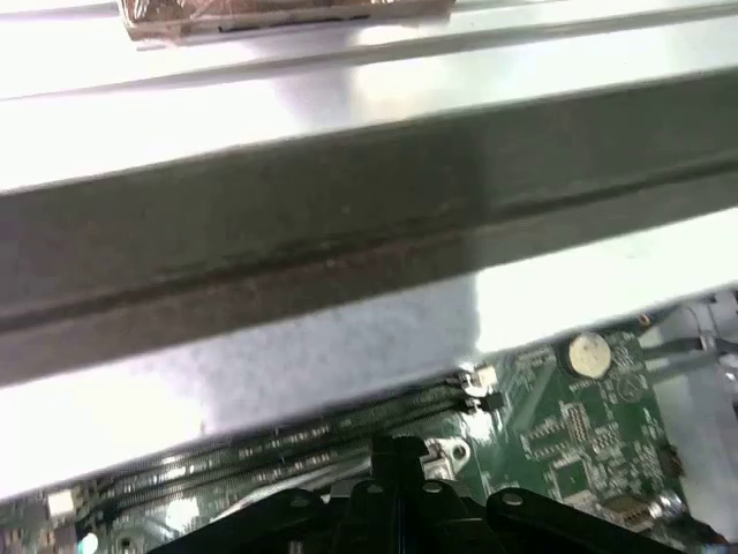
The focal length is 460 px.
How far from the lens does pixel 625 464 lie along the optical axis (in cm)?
19.6

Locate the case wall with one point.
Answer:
(347, 221)

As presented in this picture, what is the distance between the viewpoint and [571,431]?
19.3 centimetres

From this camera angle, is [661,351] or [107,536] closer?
[107,536]

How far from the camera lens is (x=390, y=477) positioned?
120 millimetres

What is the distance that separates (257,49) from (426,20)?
8.5 centimetres

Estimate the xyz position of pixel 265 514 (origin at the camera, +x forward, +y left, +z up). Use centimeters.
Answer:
(10.1, 2.2, -5.2)

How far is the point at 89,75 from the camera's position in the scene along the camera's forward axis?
0.200 meters

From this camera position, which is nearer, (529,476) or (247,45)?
(529,476)

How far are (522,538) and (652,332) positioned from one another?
0.548 ft

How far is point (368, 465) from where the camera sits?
0.570 feet

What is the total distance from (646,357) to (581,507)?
81 millimetres

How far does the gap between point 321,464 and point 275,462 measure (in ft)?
0.056

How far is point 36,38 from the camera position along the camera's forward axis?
199 millimetres

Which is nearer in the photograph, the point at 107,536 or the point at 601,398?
the point at 107,536

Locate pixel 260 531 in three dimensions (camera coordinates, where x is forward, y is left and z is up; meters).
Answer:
(0.096, 0.022, -0.053)

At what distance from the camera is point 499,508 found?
4.10 inches

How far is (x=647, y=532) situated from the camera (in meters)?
0.194
